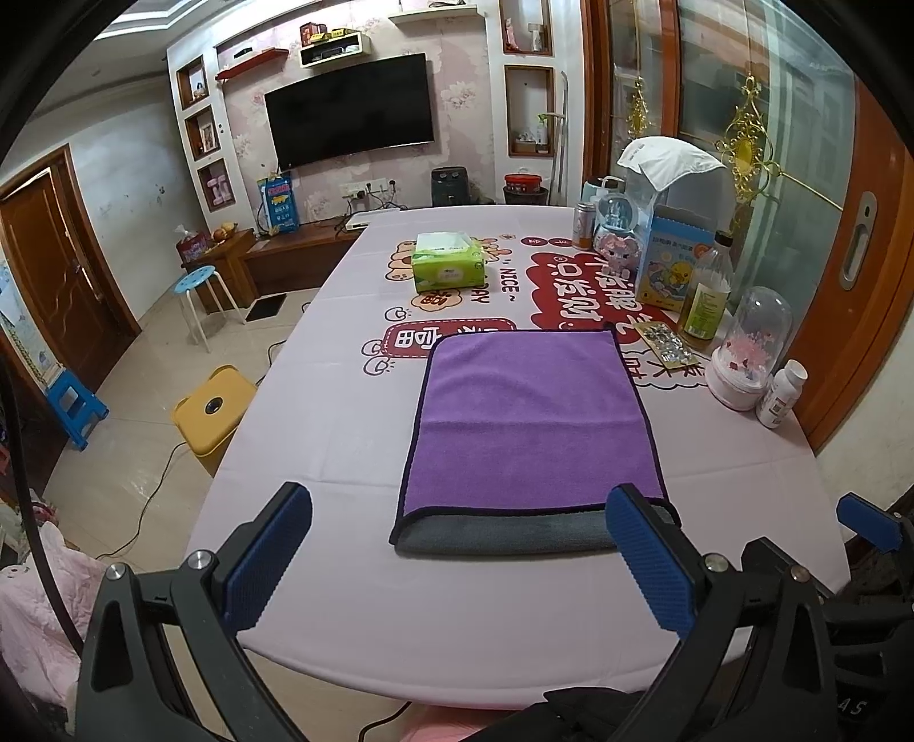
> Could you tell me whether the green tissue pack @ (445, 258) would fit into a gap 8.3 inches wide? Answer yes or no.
Yes
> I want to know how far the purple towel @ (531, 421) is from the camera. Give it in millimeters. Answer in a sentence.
Relative to the camera, the purple towel @ (531, 421) sits at a depth of 424 millimeters.
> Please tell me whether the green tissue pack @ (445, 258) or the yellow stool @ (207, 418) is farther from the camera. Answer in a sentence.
In terms of distance to the camera, between the green tissue pack @ (445, 258) and the yellow stool @ (207, 418) the larger belongs to the yellow stool.
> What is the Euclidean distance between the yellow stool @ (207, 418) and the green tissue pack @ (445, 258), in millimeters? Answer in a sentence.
The segment joining the yellow stool @ (207, 418) and the green tissue pack @ (445, 258) has a length of 860 millimeters.
